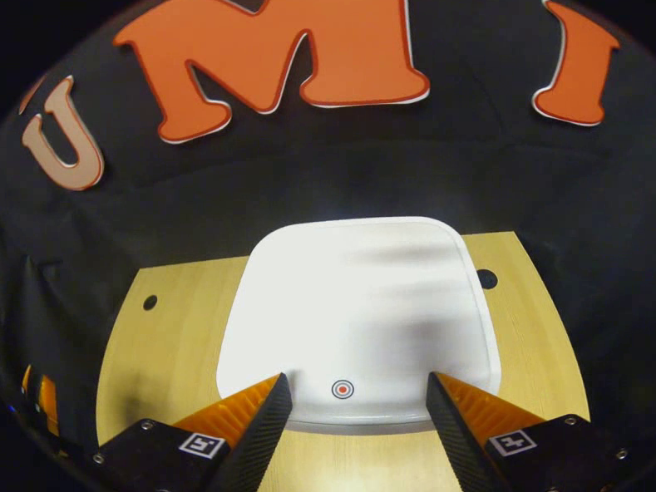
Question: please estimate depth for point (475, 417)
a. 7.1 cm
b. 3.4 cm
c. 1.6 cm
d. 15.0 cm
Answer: a

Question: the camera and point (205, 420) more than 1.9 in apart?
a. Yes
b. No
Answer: a

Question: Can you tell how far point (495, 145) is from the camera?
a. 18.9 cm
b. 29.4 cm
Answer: b

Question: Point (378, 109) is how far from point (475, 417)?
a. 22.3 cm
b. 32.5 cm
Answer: b

